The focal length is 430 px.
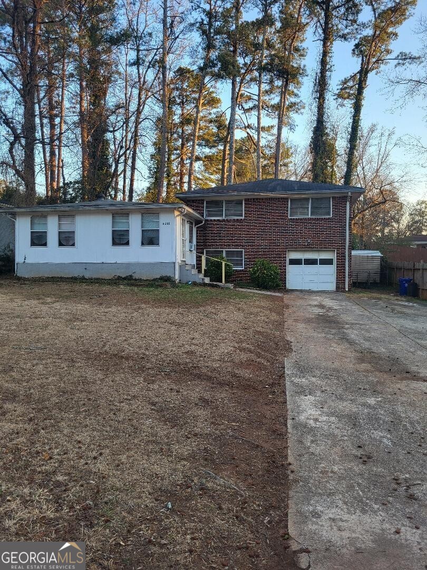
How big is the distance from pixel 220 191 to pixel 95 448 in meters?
17.1

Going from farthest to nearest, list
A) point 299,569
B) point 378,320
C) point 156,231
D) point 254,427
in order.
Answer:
1. point 156,231
2. point 378,320
3. point 254,427
4. point 299,569

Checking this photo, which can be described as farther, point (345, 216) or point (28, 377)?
point (345, 216)

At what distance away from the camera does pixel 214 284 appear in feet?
56.1

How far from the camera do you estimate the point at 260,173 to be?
2986 centimetres

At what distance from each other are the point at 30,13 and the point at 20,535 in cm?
2697

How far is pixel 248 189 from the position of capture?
65.7 ft

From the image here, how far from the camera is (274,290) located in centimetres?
1883

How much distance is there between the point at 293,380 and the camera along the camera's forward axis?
603 cm

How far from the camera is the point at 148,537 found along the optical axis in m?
2.62

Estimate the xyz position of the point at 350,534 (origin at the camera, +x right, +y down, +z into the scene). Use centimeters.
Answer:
(87, 159, 273)

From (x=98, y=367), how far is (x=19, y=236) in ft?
46.0

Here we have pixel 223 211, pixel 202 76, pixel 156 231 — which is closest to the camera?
pixel 156 231

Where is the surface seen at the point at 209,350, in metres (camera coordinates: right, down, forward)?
(-0.07, 1.08, 7.14)

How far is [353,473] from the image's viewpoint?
11.5 ft

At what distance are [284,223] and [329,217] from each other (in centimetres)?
201

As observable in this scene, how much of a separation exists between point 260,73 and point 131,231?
18.3 meters

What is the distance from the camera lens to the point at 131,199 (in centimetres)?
3131

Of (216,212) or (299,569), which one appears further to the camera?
(216,212)

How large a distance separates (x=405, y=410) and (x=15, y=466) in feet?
13.3

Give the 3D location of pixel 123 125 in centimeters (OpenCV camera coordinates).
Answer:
(-620, -1100, 2959)

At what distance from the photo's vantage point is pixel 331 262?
1958 cm

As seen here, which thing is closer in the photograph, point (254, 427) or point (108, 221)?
point (254, 427)
